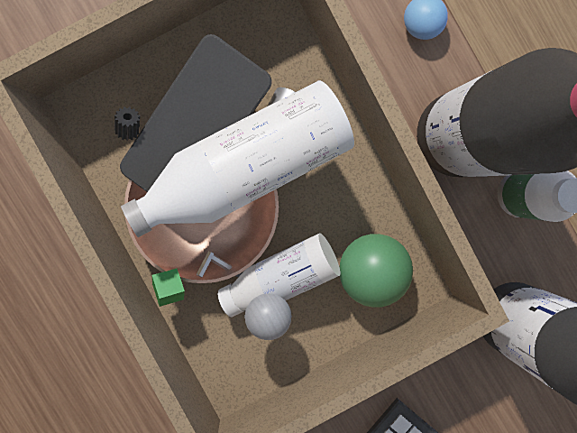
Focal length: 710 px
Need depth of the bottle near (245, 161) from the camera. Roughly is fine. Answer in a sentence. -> I'd estimate 58 cm.
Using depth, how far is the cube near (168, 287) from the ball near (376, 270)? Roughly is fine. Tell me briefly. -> ~19 cm
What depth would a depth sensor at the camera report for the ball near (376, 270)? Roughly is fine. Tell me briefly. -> About 66 cm.
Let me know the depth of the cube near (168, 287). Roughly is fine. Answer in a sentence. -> That's 65 cm.
